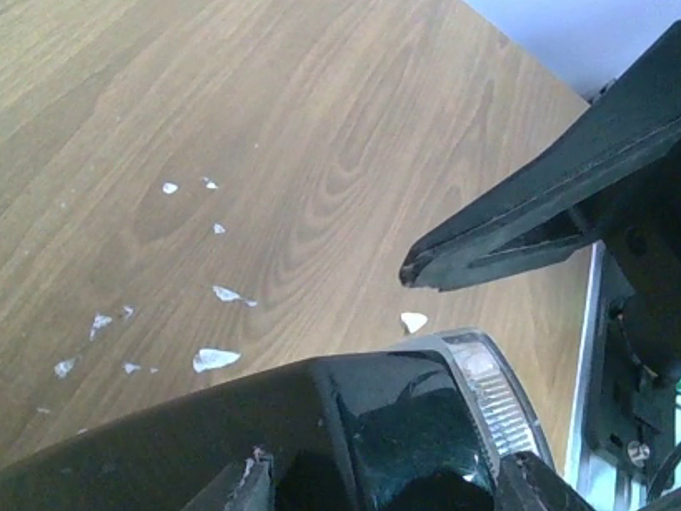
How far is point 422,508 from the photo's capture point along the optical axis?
0.306 feet

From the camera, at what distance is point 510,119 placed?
51.6 centimetres

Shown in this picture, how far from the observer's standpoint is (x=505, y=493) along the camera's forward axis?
8.5cm

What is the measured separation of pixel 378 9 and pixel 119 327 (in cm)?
32.8

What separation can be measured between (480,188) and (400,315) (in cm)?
13.7

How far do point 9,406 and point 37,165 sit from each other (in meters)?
0.112

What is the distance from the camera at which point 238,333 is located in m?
0.313

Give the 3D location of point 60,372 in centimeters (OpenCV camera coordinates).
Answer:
(-11.2, 4.7, 26.8)

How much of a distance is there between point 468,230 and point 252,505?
0.212 ft

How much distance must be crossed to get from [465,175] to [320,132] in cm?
11.3

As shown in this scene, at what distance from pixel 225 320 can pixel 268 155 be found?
0.108 metres

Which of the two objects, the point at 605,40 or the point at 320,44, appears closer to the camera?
the point at 320,44

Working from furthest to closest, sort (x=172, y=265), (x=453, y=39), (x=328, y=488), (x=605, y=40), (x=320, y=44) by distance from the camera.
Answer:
(x=605, y=40) → (x=453, y=39) → (x=320, y=44) → (x=172, y=265) → (x=328, y=488)

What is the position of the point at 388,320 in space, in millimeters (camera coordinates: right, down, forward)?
(27, 36, 361)

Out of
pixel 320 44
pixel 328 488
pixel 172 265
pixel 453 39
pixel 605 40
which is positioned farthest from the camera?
pixel 605 40

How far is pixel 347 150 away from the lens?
40.9cm

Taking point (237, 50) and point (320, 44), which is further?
point (320, 44)

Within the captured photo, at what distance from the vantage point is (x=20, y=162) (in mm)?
302

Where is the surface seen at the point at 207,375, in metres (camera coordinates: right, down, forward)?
(-0.059, 0.054, 0.295)

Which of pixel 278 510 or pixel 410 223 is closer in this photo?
pixel 278 510

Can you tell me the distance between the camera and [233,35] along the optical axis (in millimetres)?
407

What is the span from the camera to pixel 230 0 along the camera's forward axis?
42.1 cm

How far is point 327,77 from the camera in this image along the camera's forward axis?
0.432 metres
